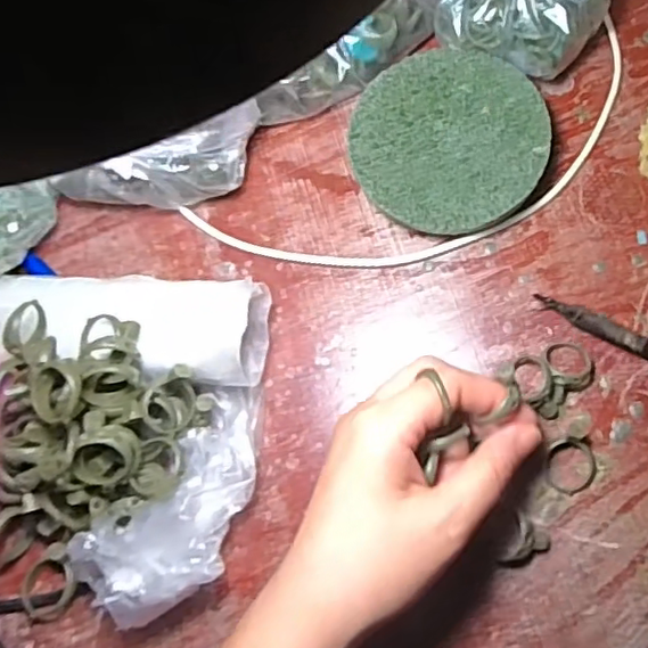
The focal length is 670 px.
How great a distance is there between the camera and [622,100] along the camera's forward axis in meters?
0.362

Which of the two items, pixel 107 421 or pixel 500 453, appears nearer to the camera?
pixel 500 453

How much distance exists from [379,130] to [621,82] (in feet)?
0.492

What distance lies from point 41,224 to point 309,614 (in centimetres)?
24.3

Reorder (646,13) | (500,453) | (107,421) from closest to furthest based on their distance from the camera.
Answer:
1. (500,453)
2. (107,421)
3. (646,13)

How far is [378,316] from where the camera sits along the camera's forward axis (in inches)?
14.33

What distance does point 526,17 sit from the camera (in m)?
0.332

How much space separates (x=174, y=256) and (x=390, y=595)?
0.719 ft

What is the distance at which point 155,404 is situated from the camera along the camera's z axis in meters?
0.345

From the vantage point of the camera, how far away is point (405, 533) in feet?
0.875

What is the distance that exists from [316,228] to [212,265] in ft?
0.197

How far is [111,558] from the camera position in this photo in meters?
0.314

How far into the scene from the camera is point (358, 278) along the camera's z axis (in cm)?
37.1

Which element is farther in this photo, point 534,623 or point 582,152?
point 582,152

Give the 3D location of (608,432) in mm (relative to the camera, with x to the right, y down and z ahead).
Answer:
(142, 54, 322)

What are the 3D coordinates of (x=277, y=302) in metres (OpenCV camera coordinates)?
(-0.022, -0.014, 0.376)

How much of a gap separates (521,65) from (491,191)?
0.263ft

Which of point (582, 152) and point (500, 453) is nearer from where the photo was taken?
point (500, 453)

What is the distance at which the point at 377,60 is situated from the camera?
380mm

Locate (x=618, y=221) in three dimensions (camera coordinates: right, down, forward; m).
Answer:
(0.163, -0.057, 0.345)

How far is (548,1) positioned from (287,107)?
0.518 feet

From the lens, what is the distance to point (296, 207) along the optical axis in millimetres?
390

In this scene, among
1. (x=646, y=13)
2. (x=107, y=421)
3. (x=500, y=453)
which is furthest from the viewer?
(x=646, y=13)
